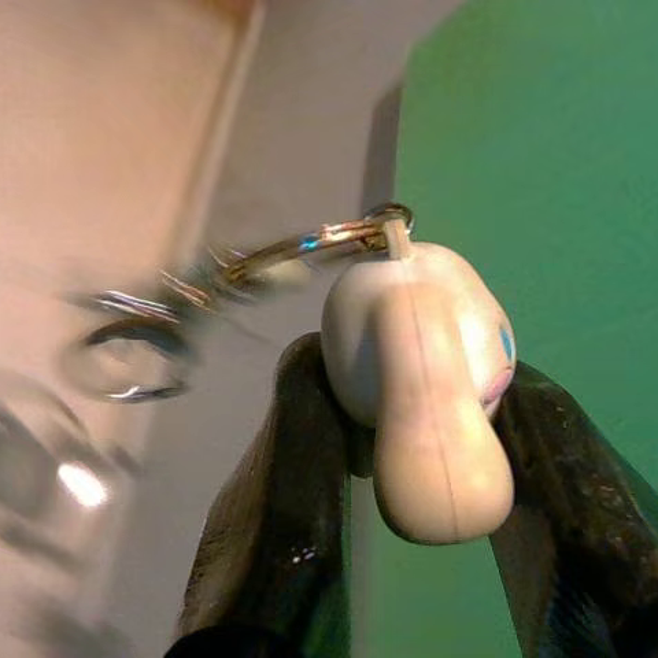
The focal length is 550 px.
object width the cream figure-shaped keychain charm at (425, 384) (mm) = 23
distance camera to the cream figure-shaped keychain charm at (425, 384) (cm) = 6.5
